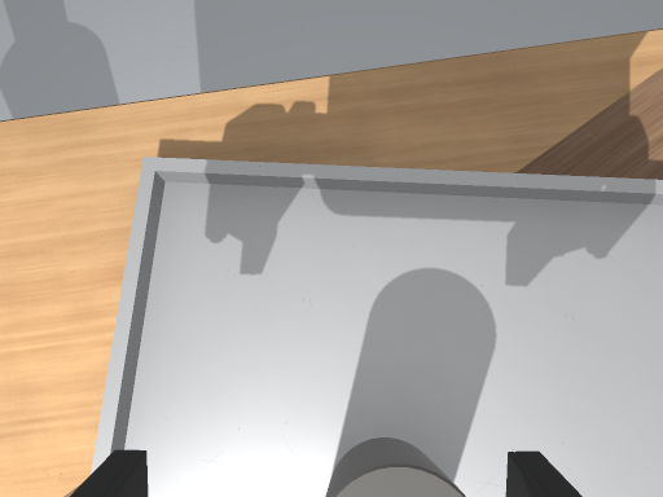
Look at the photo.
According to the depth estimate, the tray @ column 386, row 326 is 23.0 cm from the camera.
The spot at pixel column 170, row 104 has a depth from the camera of 26.5 cm.
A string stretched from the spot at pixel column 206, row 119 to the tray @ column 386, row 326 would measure 13.1 cm.
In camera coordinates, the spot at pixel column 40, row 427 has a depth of 23.0 cm.
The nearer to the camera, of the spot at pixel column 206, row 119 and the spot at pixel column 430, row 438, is the spot at pixel column 430, row 438.
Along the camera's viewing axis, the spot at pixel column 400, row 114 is 25.8 cm out.
